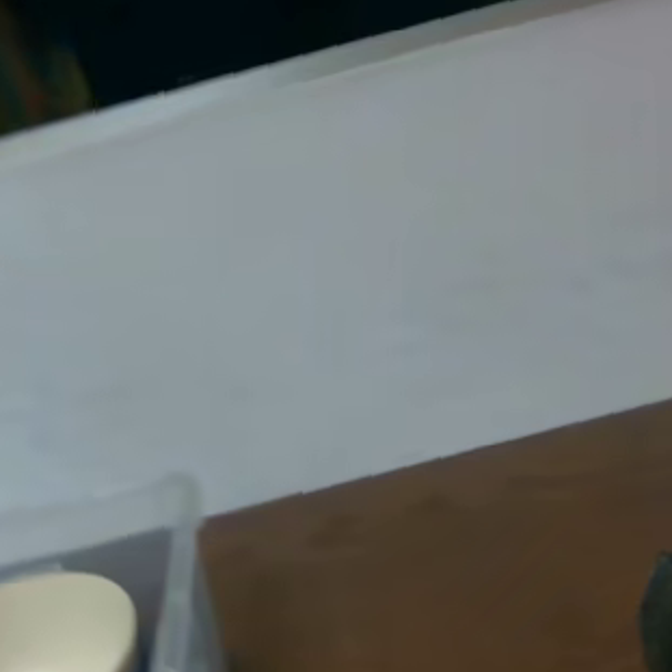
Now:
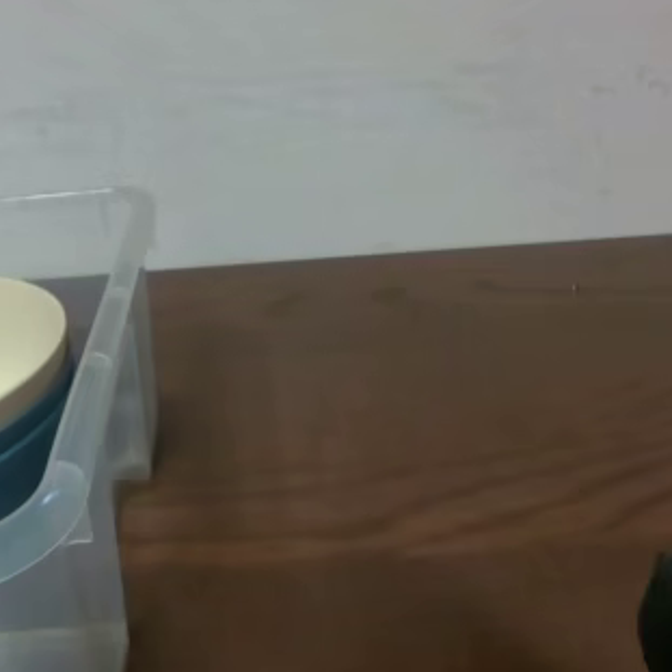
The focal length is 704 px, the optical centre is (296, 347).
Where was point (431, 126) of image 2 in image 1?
[434, 345]
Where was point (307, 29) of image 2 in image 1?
[309, 289]
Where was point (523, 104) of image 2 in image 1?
[513, 311]
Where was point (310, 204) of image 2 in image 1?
[340, 432]
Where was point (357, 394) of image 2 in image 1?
[415, 621]
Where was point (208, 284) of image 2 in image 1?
[259, 522]
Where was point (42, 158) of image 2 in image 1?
[95, 437]
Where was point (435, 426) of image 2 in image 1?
[495, 646]
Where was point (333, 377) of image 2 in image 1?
[390, 605]
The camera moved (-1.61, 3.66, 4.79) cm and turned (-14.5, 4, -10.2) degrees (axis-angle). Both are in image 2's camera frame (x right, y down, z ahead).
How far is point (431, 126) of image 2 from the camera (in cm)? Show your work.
Match in image 1: (434, 345)
Lens distortion: small
With the camera's turn undone = (434, 345) rotated by (14.5, -4, 10.2) degrees = (401, 186)
Disparity in y = 186 - 126 = 60 px
Pixels from centre = 186 - 347 = -161 px
Depth = (focal length * move down - pixels from centre * move ahead) / disparity = (704 * 3.66 - (-161) * 4.79) / 60 = (2576.64 - (-771.19)) / 60 = 3347.83 / 60 = 55.8 cm
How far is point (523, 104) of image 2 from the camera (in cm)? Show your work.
Match in image 1: (513, 311)
Lens distortion: small
With the camera's turn undone = (513, 311) rotated by (14.5, -4, 10.2) degrees = (487, 166)
Disparity in y = 166 - 104 = 62 px
Pixels from centre = 166 - 347 = -181 px
Depth = (focal length * move down - pixels from centre * move ahead) / disparity = (704 * 3.66 - (-181) * 4.79) / 62 = (2576.64 - (-866.99)) / 62 = 3443.63 / 62 = 55.5 cm
